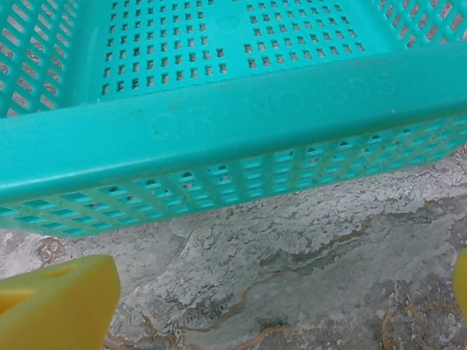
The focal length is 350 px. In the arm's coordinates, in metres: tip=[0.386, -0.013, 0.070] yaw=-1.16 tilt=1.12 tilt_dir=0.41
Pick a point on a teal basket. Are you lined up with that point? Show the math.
Teal basket: pixel (264, 121)
Spot straight below the gripper: (288, 315)
Offset right in the picture ≈ -0.004 m
Offset up in the picture ≈ 0.021 m
Picture right, in the arm's axes = (cos(yaw), sin(yaw)) = (cos(-1.16), sin(-1.16)) = (0.399, -0.917)
Picture up, in the arm's axes = (-sin(yaw), cos(yaw)) = (0.917, 0.399)
Move = offset right × picture right + offset up × picture up = -0.004 × (0.399, -0.917) + 0.021 × (0.917, 0.399) = (0.018, 0.012) m
Target = tip + move = (0.386, -0.013) + (0.018, 0.012) = (0.404, -0.001) m
Distance to move = √(0.018² + 0.012²) = 0.022 m
Lined up (within 0.02 m)? 0.022 ≥ 0.02, so no
